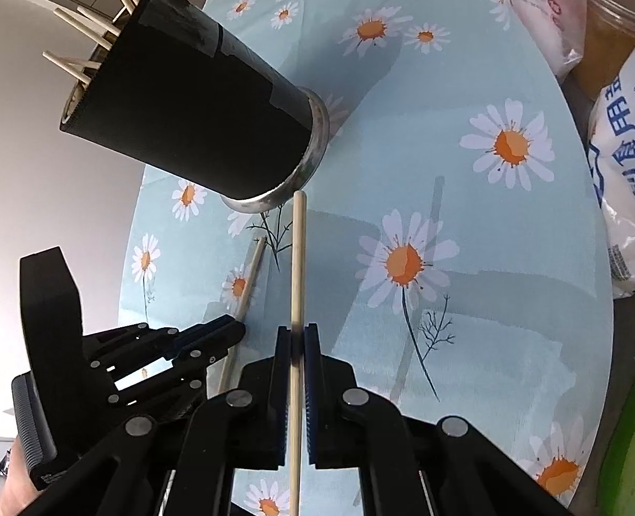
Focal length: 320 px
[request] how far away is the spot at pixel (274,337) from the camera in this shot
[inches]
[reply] 8.8
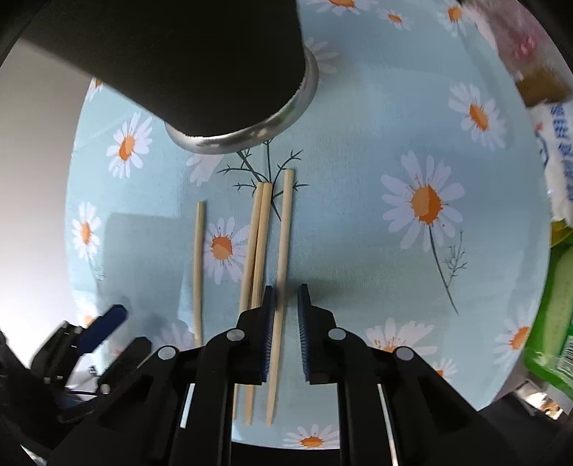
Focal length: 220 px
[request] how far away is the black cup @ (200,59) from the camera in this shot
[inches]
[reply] 2.3
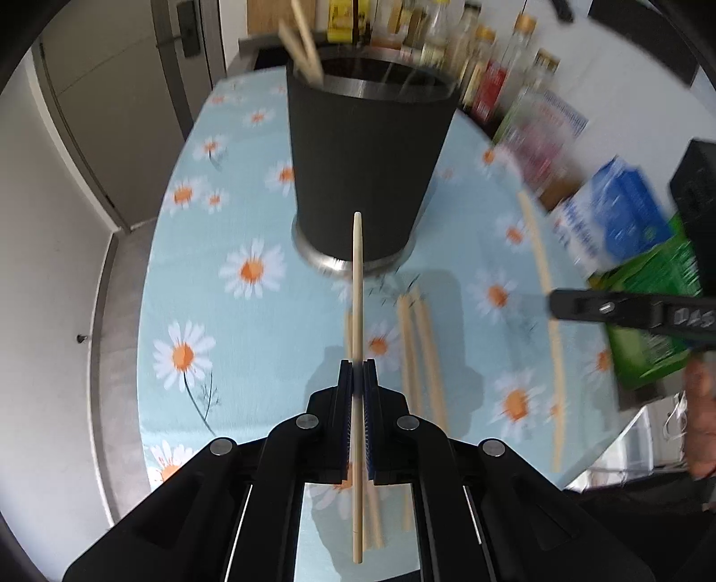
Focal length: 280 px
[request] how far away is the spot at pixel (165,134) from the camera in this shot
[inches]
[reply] 35.2
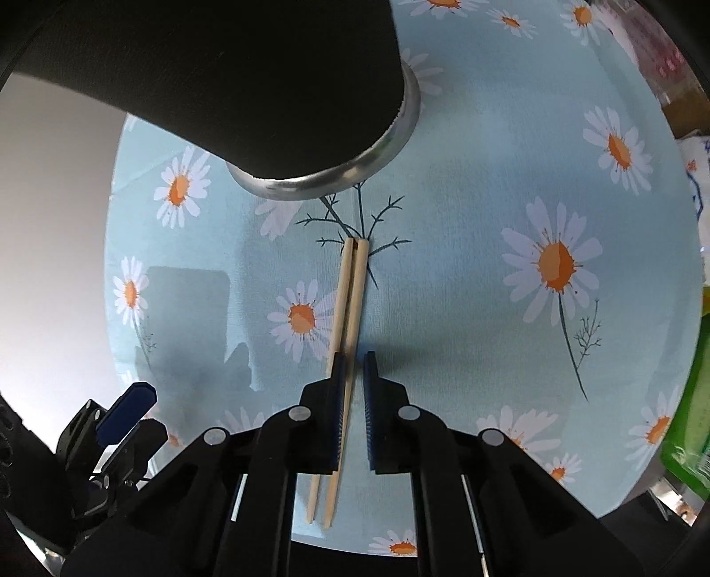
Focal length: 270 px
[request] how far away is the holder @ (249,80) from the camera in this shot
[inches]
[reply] 2.0
